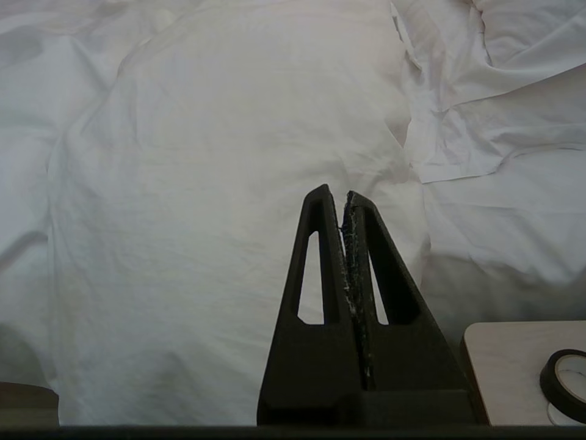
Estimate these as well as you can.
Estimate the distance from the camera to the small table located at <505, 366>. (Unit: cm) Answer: 33.2 cm.
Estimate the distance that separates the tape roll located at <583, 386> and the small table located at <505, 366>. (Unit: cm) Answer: 5.7 cm.
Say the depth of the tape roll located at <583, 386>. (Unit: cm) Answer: 30.4 cm.
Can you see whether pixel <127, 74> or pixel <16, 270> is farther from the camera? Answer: Pixel <127, 74>.
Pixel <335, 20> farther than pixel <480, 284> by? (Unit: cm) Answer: 9.5 cm.
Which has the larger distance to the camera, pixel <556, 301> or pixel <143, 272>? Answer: Pixel <556, 301>.
